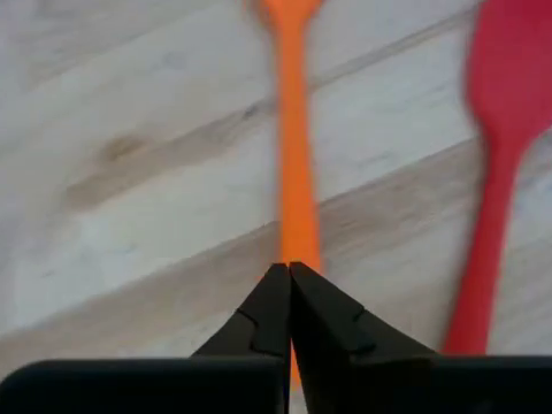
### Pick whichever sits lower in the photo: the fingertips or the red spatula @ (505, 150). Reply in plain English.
The fingertips are lower in the photo.

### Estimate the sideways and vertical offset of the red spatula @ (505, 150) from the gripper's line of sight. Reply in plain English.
Along its own axes, the gripper should go toward the red spatula @ (505, 150) by 9 centimeters right and 3 centimeters up.

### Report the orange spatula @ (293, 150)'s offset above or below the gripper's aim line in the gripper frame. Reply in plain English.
The gripper's vertical error to the orange spatula @ (293, 150), expressed in its own frame, is 3 centimeters up.

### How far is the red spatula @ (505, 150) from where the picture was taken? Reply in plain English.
The z-distance from the camera to the red spatula @ (505, 150) is 14 centimeters.

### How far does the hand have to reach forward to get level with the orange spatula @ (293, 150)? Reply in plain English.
The fingertips would come level with the orange spatula @ (293, 150) after a forward move of 5 centimeters.

